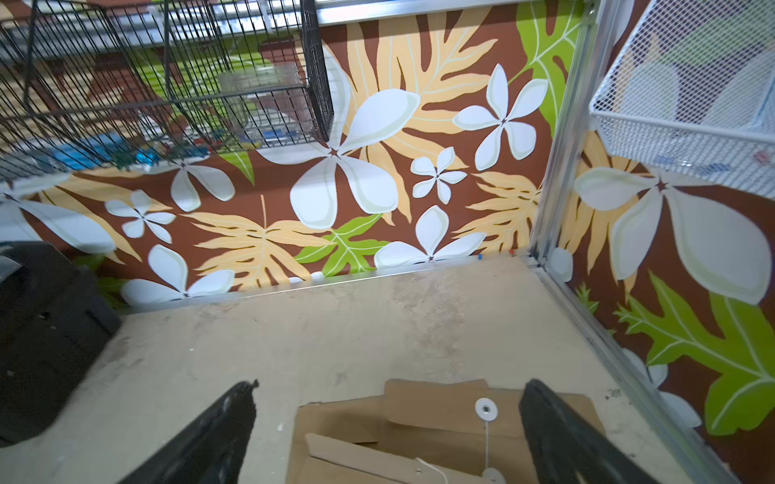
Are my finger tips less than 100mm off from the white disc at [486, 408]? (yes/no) No
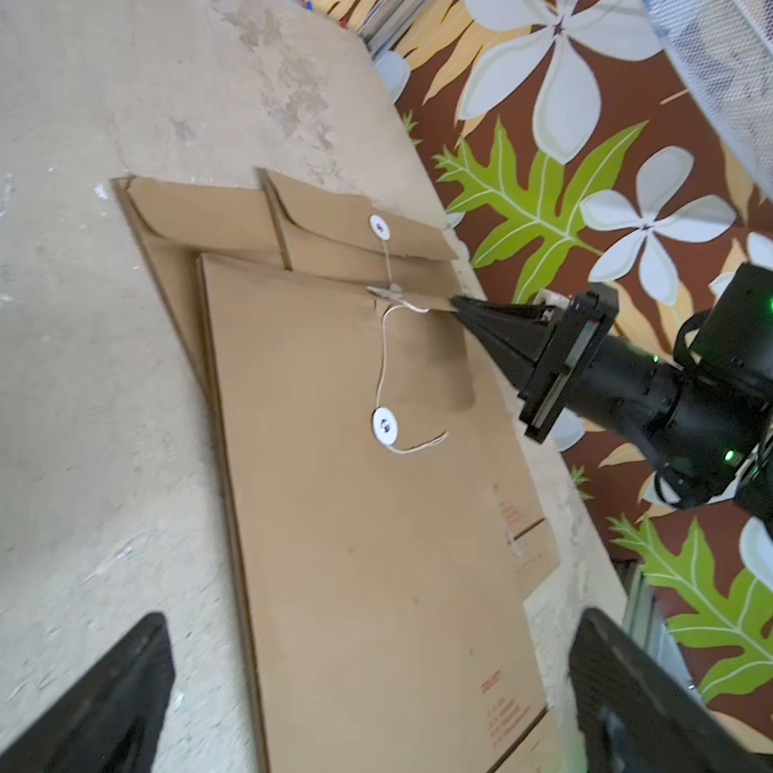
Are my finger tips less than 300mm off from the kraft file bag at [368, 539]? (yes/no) Yes
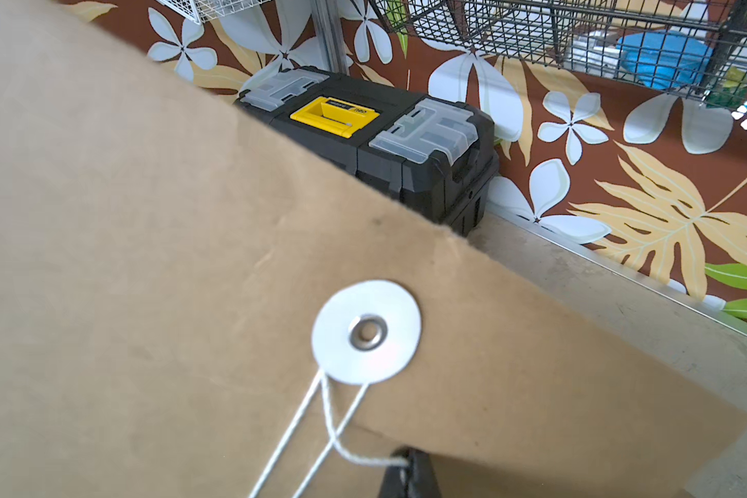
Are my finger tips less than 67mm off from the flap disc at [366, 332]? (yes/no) Yes
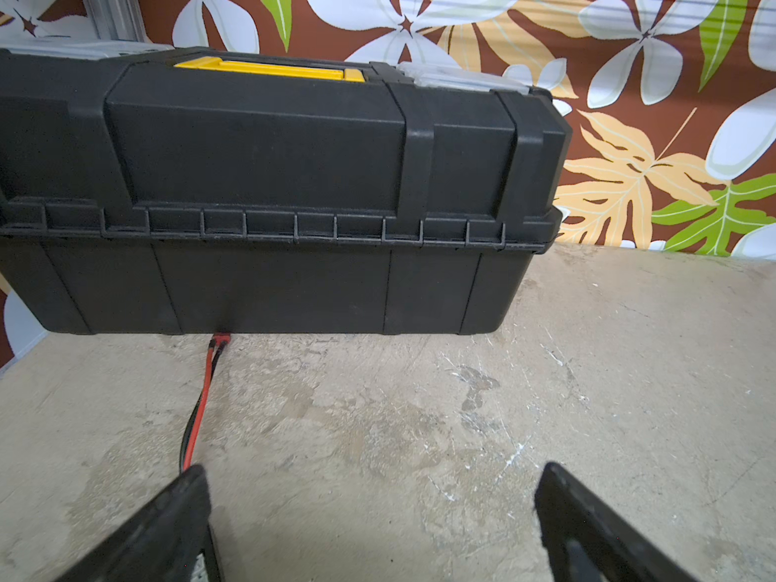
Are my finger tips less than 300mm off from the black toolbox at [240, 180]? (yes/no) Yes
